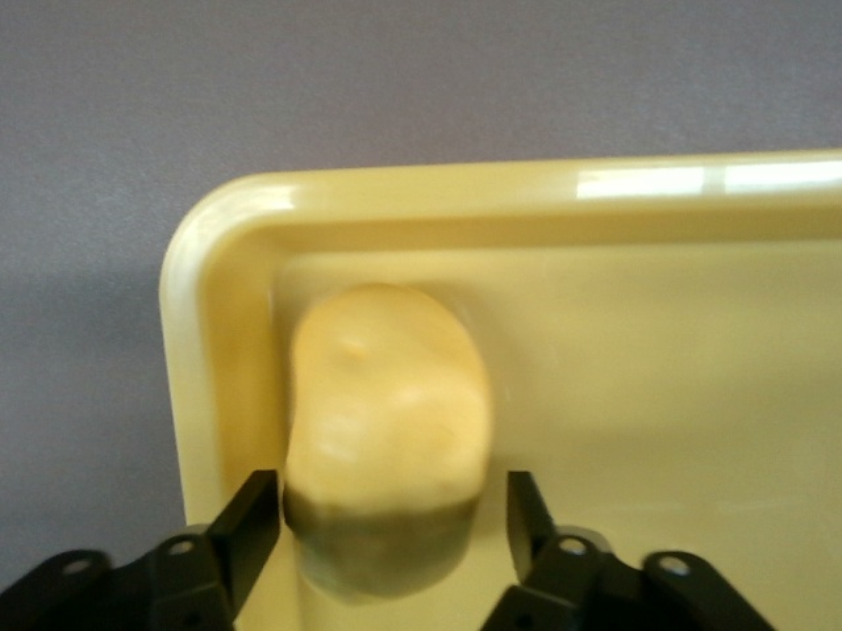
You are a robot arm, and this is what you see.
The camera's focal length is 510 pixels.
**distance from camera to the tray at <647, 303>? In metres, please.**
approximately 0.180 metres

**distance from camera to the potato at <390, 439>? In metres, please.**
approximately 0.139 metres

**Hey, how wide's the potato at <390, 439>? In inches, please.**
approximately 2.3 inches

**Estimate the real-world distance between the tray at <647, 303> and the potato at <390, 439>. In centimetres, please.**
approximately 10.5 centimetres

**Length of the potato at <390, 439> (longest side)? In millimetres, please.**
approximately 93 millimetres

